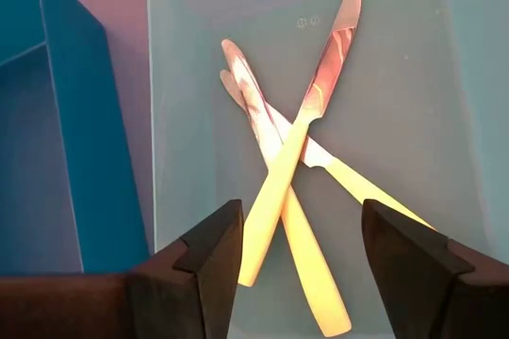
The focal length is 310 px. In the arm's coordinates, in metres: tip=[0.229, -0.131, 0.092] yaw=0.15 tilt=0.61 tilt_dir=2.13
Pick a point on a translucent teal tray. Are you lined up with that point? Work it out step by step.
Translucent teal tray: at (461, 112)
Spot straight below the gripper: (327, 223)
Offset right in the picture ≈ 0.086 m
Offset up in the picture ≈ 0.069 m
Picture right, in the arm's axes = (cos(yaw), sin(yaw)) = (cos(0.15), sin(0.15)) = (0.989, 0.149)
Picture up, in the arm's axes = (-sin(yaw), cos(yaw)) = (-0.149, 0.989)
Move = offset right · picture right + offset up · picture up = 0.086 · (0.989, 0.149) + 0.069 · (-0.149, 0.989) = (0.075, 0.081) m
Goal = tip + move = (0.229, -0.131) + (0.075, 0.081) = (0.304, -0.050) m
Distance to move = √(0.075² + 0.081²) = 0.110 m
Lined up (within 0.02 m)? 0.110 ≥ 0.02, so no
